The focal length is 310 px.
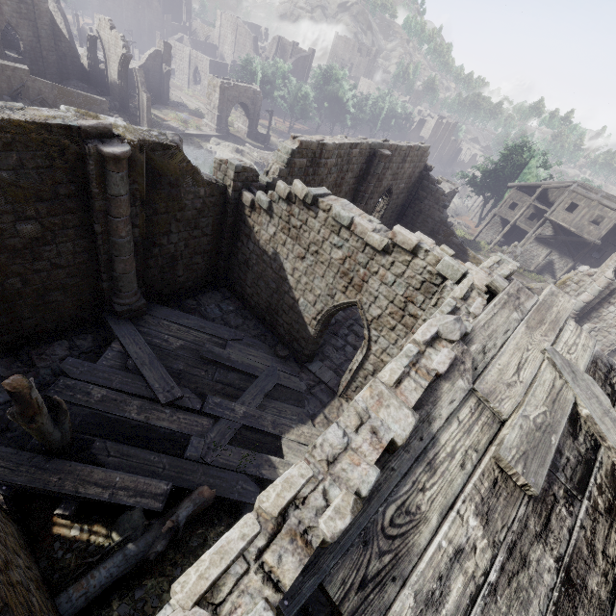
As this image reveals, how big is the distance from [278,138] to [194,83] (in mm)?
19638

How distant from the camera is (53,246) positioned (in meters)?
8.68

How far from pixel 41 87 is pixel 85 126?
31.2m

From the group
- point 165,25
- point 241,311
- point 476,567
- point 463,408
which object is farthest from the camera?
point 165,25

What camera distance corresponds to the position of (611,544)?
421 cm

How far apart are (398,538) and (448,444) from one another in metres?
1.45

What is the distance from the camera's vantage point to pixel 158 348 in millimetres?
10781

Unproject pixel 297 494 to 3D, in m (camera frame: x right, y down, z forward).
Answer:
(-0.10, 1.79, 2.96)

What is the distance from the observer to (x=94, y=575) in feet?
20.1

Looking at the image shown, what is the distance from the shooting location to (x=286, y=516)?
2.81m

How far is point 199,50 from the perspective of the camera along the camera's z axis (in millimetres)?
69125

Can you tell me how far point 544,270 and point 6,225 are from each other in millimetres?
42374

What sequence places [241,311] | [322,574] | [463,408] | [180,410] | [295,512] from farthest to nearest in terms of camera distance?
[241,311] → [180,410] → [463,408] → [322,574] → [295,512]

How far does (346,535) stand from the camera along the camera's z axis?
344cm

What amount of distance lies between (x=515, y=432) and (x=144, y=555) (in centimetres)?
772

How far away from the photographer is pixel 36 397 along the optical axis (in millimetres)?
5613

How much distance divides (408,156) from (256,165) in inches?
1022

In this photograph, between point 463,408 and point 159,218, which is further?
point 159,218

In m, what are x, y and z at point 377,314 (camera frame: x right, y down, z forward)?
(2.23, 0.20, 9.84)

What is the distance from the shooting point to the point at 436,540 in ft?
12.1

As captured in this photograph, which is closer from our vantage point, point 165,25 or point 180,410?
point 180,410

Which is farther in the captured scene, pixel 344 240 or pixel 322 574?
pixel 344 240

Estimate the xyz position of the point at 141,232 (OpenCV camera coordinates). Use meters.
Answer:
(-5.41, -2.46, 10.04)
